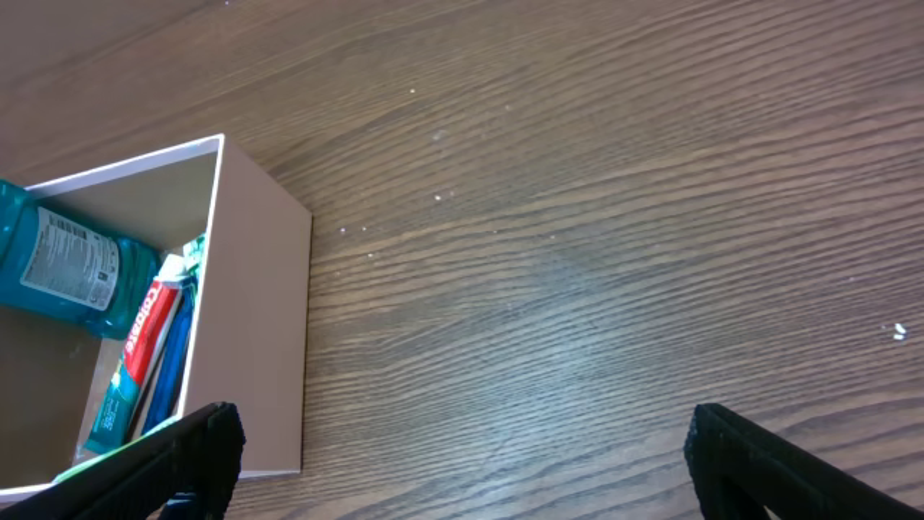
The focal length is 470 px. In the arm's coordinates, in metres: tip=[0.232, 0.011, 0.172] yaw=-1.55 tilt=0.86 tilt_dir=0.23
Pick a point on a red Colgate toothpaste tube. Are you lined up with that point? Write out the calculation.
Red Colgate toothpaste tube: pixel (146, 340)
Going straight down, the gripper lands at: (537, 450)
Offset right in the image ≈ -0.273 m
Offset up in the image ≈ 0.072 m
Image right, in the arm's axes = (cos(yaw), sin(yaw)) = (cos(-1.55), sin(-1.55)) = (0.021, -1.000)
Image up, in the arm's axes = (-sin(yaw), cos(yaw)) = (1.000, 0.021)
Move = offset right * image right + offset up * image up = -0.273 * (0.021, -1.000) + 0.072 * (1.000, 0.021) = (0.066, 0.275) m
New position = tip + move = (0.232, 0.011) + (0.066, 0.275) = (0.298, 0.286) m
Length of the move = sqrt(0.066^2 + 0.275^2) = 0.283 m
Lined up (within 0.02 m)? 0.283 >= 0.02, so no
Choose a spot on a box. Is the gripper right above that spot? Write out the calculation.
Box: pixel (188, 189)
Going straight down, the gripper lands at: (537, 450)
Offset right in the image ≈ -0.224 m
Offset up in the image ≈ 0.165 m
Image right, in the arm's axes = (cos(yaw), sin(yaw)) = (cos(-1.55), sin(-1.55)) = (0.021, -1.000)
Image up, in the arm's axes = (-sin(yaw), cos(yaw)) = (1.000, 0.021)
Move = offset right * image right + offset up * image up = -0.224 * (0.021, -1.000) + 0.165 * (1.000, 0.021) = (0.160, 0.227) m
New position = tip + move = (0.232, 0.011) + (0.160, 0.227) = (0.392, 0.238) m
Length of the move = sqrt(0.160^2 + 0.227^2) = 0.278 m
Lined up (within 0.02 m)? 0.278 >= 0.02, so no
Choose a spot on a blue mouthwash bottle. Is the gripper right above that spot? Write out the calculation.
Blue mouthwash bottle: pixel (78, 272)
Going straight down, the gripper lands at: (537, 450)
Offset right in the image ≈ -0.289 m
Offset up in the image ≈ 0.107 m
Image right, in the arm's axes = (cos(yaw), sin(yaw)) = (cos(-1.55), sin(-1.55)) = (0.021, -1.000)
Image up, in the arm's axes = (-sin(yaw), cos(yaw)) = (1.000, 0.021)
Move = offset right * image right + offset up * image up = -0.289 * (0.021, -1.000) + 0.107 * (1.000, 0.021) = (0.101, 0.291) m
New position = tip + move = (0.232, 0.011) + (0.101, 0.291) = (0.333, 0.302) m
Length of the move = sqrt(0.101^2 + 0.291^2) = 0.308 m
Lined up (within 0.02 m)? 0.308 >= 0.02, so no
